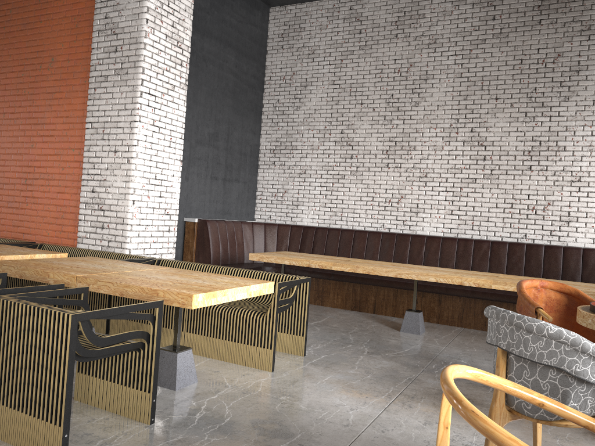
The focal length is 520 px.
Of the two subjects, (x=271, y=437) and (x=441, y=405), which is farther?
(x=271, y=437)

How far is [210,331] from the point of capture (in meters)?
4.45

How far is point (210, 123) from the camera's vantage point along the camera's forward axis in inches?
311

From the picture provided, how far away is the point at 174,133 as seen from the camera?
20.8 feet

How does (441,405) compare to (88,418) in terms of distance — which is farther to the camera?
(88,418)

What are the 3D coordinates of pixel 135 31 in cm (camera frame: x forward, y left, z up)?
(588, 185, 207)

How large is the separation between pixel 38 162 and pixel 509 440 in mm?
6767

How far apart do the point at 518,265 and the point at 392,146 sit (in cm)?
263

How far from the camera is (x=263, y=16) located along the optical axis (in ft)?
29.8

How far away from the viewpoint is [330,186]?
338 inches

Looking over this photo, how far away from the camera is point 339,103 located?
8.58 meters

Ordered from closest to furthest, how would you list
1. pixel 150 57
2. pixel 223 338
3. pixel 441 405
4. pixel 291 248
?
pixel 441 405, pixel 223 338, pixel 150 57, pixel 291 248

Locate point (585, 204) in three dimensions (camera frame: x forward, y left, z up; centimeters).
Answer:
(692, -387, 10)

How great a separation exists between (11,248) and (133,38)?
105 inches

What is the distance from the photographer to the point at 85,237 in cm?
610

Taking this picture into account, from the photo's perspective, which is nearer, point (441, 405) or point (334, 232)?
point (441, 405)

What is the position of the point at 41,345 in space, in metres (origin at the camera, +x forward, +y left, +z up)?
(2.56, 1.27, -0.66)

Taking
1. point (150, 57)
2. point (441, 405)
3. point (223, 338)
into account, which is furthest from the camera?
point (150, 57)

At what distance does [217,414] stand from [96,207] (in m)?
3.63

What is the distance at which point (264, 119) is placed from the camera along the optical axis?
922cm

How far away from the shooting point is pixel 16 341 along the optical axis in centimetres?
266

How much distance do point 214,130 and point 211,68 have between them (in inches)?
36.8

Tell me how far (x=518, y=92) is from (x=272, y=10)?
4499mm
